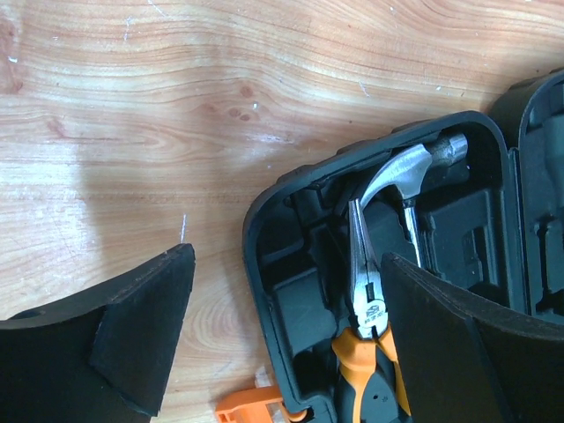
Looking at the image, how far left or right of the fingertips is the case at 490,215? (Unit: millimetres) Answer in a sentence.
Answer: The left-right offset of the case at 490,215 with respect to the end effector is 110 mm to the right.
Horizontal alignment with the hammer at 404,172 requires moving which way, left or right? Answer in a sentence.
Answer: Compared with the jaws, the hammer at 404,172 is off to the right.
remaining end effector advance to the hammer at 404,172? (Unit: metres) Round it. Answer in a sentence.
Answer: For the fingertips to be even with the hammer at 404,172, the arm must advance 0.04 m.
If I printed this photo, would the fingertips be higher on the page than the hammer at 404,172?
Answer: No.
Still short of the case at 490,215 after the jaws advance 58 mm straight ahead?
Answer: no
